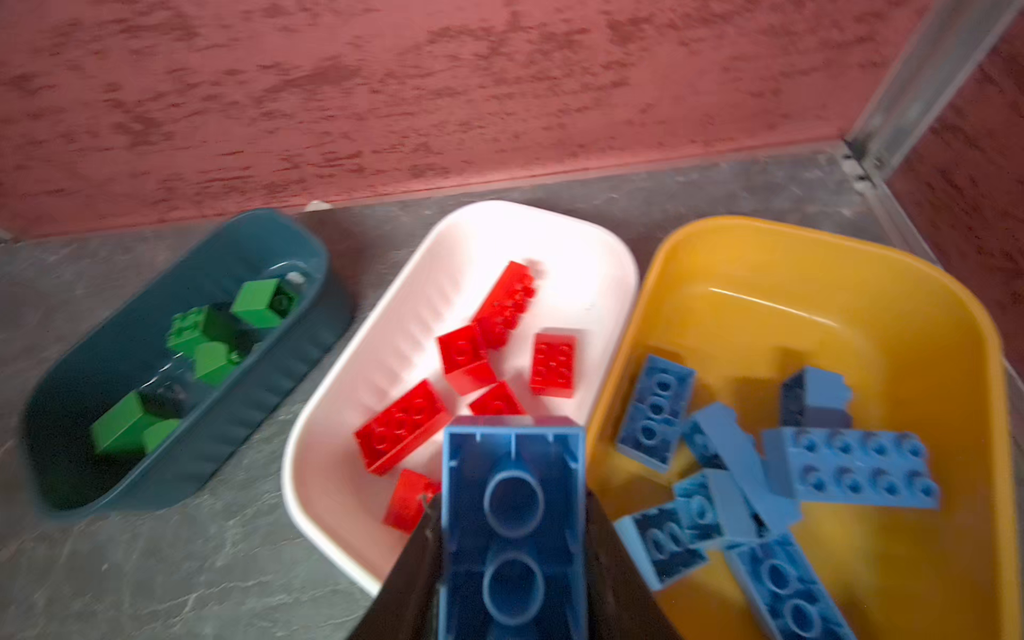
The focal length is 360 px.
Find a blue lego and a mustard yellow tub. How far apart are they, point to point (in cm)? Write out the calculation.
Blue lego: at (513, 587), depth: about 7.6 cm
Mustard yellow tub: at (775, 244), depth: about 23.9 cm
Difference across the image: about 20.2 cm
Depth difference = 23.9 - 7.6 = 16.3 cm
Straight-line distance = sqrt(difference across the image^2 + depth difference^2) = sqrt(20.2^2 + 16.3^2) = 26.0 cm
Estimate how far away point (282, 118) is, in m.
0.382
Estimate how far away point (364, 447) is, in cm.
25.3
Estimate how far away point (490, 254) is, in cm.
32.4
